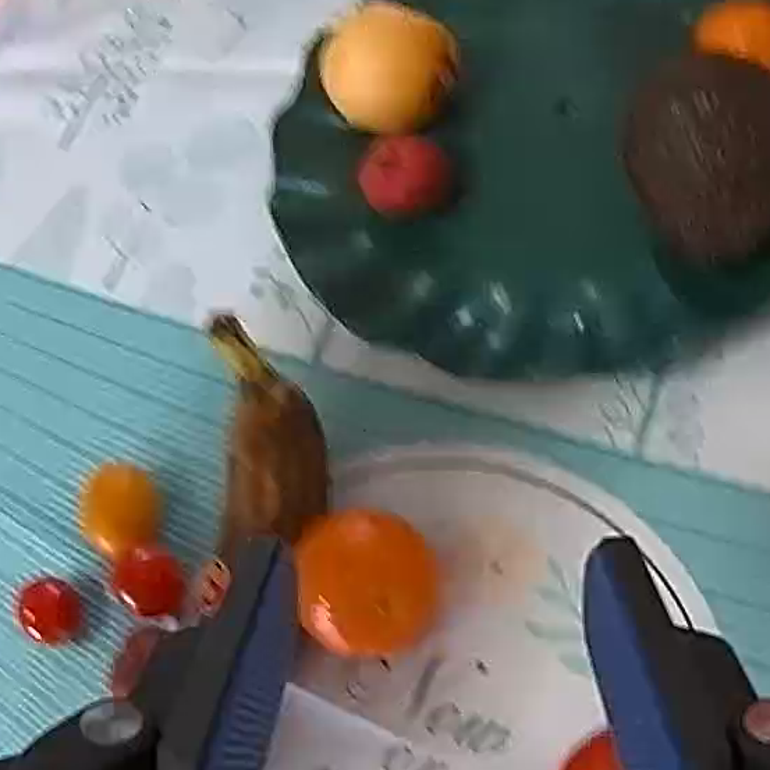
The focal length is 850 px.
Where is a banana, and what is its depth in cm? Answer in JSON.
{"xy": [277, 444], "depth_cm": 26.7}
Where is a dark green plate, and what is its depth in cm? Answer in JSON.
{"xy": [540, 275], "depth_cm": 30.3}
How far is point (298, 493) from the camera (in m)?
0.27
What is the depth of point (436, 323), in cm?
29.3
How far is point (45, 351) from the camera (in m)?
0.38
